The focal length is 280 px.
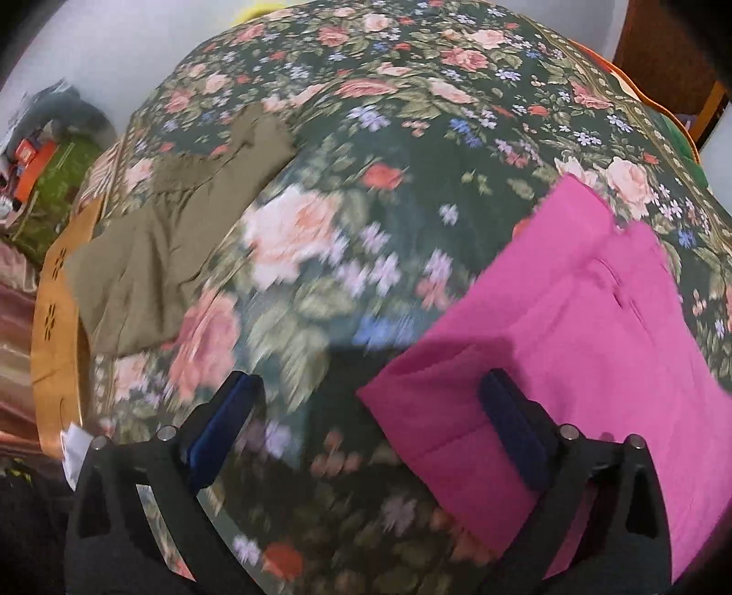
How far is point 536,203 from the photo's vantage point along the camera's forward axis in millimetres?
140

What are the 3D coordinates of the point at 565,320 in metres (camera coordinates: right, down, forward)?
(0.089, 0.011, 0.104)

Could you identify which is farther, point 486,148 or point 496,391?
point 486,148

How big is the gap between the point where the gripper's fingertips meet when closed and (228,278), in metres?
0.083

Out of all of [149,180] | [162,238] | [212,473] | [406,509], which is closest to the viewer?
[212,473]

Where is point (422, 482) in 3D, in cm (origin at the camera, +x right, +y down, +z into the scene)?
(2.1, 7.3, 9.0)

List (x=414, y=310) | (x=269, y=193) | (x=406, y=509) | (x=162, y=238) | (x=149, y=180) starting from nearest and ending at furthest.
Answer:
(x=406, y=509), (x=414, y=310), (x=269, y=193), (x=162, y=238), (x=149, y=180)

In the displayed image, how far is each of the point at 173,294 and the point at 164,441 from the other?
20.7 centimetres

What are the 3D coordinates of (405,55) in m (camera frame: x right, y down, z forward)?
(0.042, -0.265, 0.225)

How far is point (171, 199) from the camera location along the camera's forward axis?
0.774ft

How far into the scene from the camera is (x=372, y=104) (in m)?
0.156

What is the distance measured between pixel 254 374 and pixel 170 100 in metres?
0.475

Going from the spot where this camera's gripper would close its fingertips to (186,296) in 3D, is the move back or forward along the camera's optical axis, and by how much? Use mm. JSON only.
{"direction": "forward", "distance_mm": 82}

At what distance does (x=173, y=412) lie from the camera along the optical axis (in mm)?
108

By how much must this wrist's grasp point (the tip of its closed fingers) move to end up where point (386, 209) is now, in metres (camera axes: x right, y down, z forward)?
(0.010, -0.077, 0.003)

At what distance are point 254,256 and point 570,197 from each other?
0.178m

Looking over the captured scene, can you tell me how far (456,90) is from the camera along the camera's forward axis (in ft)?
0.612

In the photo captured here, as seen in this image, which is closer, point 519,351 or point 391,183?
point 519,351

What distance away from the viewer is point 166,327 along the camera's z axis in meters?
0.208

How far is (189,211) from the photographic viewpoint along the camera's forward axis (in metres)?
0.235

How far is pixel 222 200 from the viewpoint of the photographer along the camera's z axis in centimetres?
21.5

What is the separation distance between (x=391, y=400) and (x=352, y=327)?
35mm

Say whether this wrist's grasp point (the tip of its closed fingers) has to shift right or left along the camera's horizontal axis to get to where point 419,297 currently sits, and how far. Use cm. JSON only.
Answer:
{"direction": "right", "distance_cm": 2.3}

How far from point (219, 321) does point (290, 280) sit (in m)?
0.042

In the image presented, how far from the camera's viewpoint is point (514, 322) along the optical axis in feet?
0.352

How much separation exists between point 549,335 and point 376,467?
9.1cm
